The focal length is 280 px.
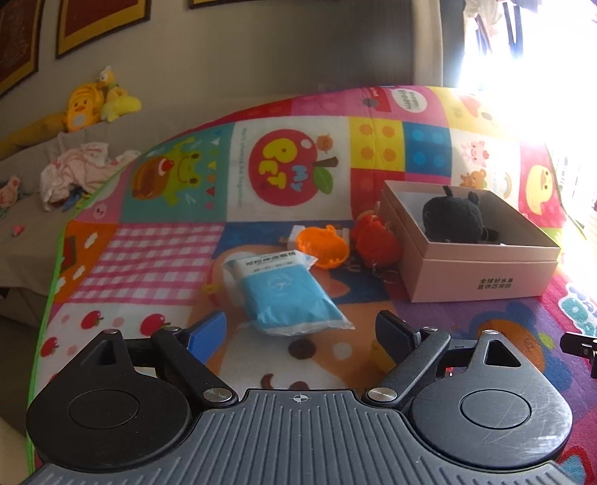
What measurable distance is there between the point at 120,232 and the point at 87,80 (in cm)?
133.2

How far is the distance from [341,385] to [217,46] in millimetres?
1362

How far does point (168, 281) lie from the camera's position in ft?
0.97

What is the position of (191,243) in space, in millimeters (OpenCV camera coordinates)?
(-150, -4, 372)

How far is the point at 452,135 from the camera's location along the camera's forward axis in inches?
17.33

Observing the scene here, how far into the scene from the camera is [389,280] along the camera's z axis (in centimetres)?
29.3

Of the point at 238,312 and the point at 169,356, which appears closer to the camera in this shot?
the point at 169,356

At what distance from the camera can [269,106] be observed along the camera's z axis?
0.48 m

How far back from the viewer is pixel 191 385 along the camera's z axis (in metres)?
0.06

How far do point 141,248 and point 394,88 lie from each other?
556 millimetres

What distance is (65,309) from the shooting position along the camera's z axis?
246 mm

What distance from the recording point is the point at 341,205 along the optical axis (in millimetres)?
446

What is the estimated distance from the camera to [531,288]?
0.794ft

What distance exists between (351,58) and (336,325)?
1.27m

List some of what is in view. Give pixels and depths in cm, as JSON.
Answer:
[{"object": "pink box", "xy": [481, 276], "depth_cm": 23.7}, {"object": "blue packet", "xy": [284, 295], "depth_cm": 21.1}, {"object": "black plush", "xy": [453, 215], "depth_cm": 31.9}]

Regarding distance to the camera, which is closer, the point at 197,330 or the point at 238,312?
the point at 197,330

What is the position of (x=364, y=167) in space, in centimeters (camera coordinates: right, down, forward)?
(10.9, -13.2, 44.4)

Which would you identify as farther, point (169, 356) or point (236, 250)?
point (236, 250)
